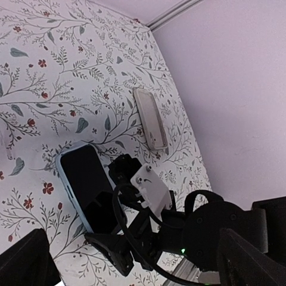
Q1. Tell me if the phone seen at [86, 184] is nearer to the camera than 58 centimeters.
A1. yes

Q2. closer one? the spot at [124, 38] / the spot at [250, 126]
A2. the spot at [124, 38]

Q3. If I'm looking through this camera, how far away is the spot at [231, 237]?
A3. 8.2 centimeters

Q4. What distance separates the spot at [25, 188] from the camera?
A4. 22.0 centimeters

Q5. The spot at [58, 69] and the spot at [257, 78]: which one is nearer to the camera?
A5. the spot at [58, 69]

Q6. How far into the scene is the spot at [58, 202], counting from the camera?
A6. 25.1 centimeters

